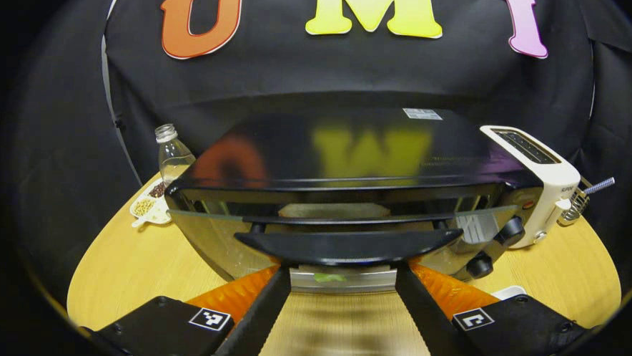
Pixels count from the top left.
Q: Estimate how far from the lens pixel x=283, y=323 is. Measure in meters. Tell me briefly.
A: Pixel x=283, y=323 appears at a camera distance of 0.215 meters.
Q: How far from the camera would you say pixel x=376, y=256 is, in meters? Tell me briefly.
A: Pixel x=376, y=256 sits 0.107 meters from the camera.
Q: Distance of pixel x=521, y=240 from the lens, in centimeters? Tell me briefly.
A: The depth of pixel x=521, y=240 is 21.6 centimeters.
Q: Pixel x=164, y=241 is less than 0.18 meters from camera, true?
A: no
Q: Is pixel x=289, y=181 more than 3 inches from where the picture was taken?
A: yes
